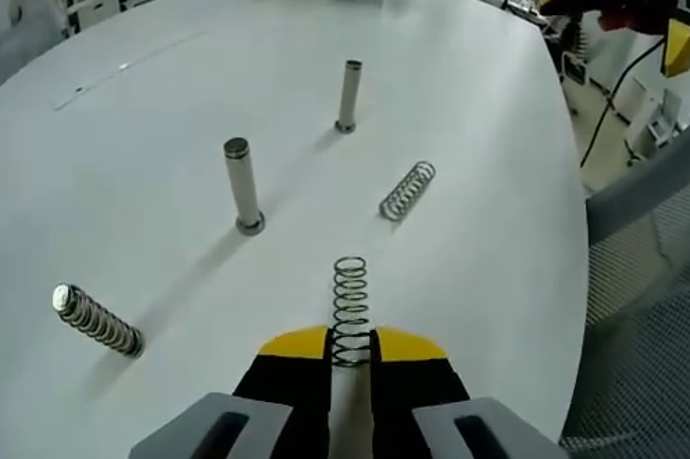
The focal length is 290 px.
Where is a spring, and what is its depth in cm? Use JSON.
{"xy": [351, 308], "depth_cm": 13.6}
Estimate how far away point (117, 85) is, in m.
0.255
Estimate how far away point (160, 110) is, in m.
0.226
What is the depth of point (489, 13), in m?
0.991
